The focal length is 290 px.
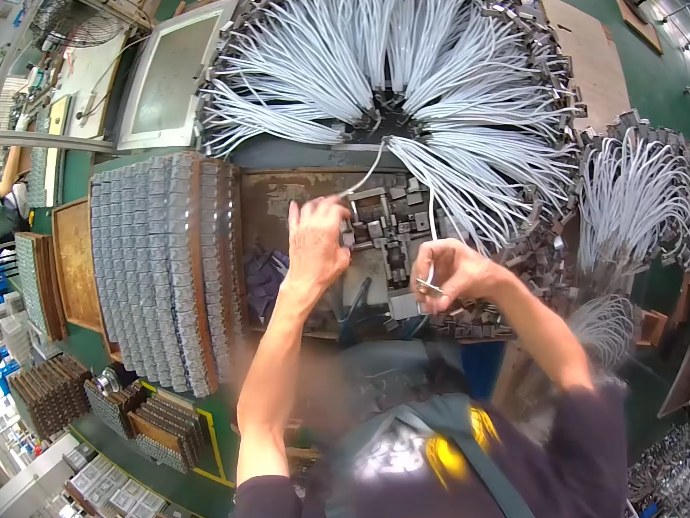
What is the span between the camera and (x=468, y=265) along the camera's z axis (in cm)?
32.5

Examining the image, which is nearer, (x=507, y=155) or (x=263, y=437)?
(x=263, y=437)

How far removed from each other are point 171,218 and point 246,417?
34.7 centimetres

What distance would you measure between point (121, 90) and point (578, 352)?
4.921ft

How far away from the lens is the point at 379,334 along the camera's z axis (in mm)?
642

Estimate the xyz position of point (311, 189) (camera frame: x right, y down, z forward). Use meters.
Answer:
(-0.075, -0.156, 0.631)

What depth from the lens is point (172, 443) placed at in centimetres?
142.6

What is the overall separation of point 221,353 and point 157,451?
1.931 metres

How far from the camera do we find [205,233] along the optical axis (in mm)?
513

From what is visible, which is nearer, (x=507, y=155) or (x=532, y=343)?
(x=532, y=343)

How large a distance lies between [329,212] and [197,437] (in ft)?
7.074

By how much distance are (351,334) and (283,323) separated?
0.273 meters

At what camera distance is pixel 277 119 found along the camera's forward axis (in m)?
0.513

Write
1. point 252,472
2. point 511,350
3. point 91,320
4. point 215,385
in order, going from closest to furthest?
point 252,472, point 215,385, point 511,350, point 91,320

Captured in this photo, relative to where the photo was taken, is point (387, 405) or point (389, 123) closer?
point (387, 405)

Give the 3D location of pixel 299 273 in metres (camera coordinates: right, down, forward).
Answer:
(-0.060, 0.019, 0.375)

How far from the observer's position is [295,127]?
519 millimetres

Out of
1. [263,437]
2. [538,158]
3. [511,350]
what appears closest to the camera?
[263,437]

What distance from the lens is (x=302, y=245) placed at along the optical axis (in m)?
0.385

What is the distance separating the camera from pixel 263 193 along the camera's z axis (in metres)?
0.642

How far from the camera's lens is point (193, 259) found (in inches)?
18.63

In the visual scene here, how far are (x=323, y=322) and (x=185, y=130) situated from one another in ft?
2.093

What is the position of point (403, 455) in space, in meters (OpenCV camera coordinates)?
(0.066, 0.225, 0.266)
